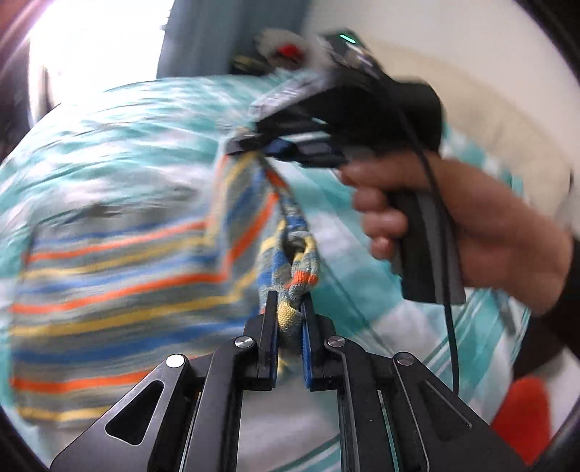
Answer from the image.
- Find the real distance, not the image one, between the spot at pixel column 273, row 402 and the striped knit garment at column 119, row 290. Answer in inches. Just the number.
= 7.0
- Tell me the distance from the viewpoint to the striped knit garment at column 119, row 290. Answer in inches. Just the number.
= 6.8
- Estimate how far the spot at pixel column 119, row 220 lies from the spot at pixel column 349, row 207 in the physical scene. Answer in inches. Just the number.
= 14.1
